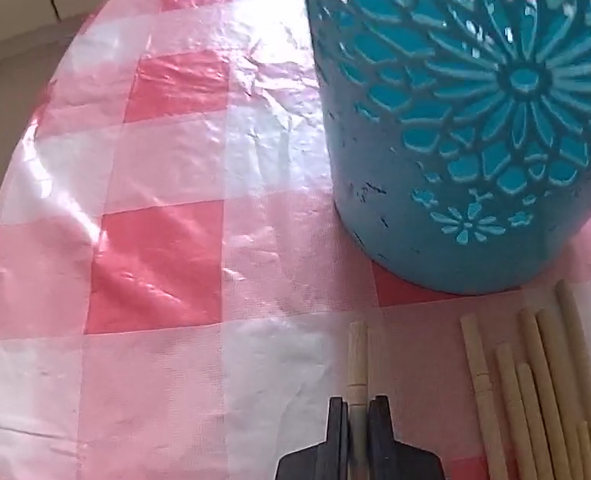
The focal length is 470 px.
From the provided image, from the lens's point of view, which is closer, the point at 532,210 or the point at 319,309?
the point at 532,210

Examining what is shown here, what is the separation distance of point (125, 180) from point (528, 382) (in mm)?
182

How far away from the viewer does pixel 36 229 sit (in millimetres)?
190

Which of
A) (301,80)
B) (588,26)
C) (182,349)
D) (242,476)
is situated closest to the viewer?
(588,26)

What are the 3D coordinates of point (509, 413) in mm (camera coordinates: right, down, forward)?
(68, 55, 134)

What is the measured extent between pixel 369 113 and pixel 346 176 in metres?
0.038

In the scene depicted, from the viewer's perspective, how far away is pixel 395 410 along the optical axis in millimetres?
140

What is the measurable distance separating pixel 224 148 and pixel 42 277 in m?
0.097

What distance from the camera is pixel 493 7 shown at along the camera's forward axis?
6.8 cm

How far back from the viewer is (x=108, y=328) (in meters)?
0.162

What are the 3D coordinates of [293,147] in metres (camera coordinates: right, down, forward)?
(-0.001, -0.041, 0.206)

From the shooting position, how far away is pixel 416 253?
14.7cm

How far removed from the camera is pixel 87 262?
0.179 m

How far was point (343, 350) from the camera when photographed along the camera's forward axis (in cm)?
15.3

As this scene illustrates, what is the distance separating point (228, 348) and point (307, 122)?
0.366 ft

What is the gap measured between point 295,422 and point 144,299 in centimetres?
7.2

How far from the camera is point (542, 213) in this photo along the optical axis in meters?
0.115

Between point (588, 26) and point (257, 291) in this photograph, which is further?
point (257, 291)

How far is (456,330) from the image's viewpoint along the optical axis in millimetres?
153

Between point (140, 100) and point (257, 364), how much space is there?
0.157 metres

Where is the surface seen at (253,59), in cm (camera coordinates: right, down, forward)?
(-2.5, -9.9, 24.6)

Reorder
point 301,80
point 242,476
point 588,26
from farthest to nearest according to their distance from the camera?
1. point 301,80
2. point 242,476
3. point 588,26

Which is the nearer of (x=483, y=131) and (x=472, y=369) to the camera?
(x=483, y=131)
